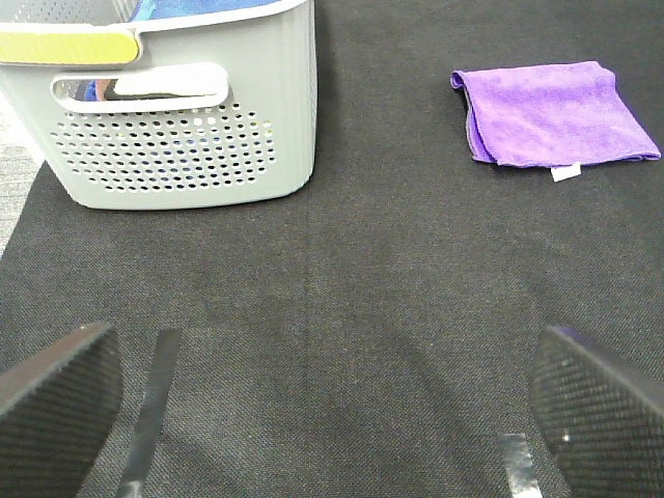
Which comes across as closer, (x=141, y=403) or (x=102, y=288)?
(x=141, y=403)

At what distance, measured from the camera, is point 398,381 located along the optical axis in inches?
14.25

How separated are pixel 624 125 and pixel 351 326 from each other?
13.98 inches

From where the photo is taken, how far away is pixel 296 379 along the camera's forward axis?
1.202 feet

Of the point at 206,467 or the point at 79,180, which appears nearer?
the point at 206,467

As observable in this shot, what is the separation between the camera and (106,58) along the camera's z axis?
34.3cm

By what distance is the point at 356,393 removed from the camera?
358mm

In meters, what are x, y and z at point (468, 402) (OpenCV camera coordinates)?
(0.094, 0.120, 0.351)

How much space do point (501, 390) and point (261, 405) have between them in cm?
16.5

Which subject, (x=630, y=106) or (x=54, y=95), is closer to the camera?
(x=54, y=95)

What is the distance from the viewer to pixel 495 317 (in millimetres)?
391

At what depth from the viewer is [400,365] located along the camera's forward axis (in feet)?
1.214

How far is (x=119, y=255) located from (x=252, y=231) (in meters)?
0.115

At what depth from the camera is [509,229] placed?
1.463 ft

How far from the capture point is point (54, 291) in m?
0.424

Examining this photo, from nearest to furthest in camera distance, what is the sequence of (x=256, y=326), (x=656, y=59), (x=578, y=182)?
(x=256, y=326)
(x=578, y=182)
(x=656, y=59)

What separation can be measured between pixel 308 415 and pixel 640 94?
0.487 meters

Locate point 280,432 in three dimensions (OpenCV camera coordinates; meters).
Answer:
(-0.033, 0.137, 0.343)

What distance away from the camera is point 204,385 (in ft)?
1.202

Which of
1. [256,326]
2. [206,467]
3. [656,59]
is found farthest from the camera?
[656,59]

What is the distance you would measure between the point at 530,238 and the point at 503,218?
1.13 inches

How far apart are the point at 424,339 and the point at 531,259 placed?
11.9 cm

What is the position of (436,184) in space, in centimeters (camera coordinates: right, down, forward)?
(10.0, -4.0, 48.4)
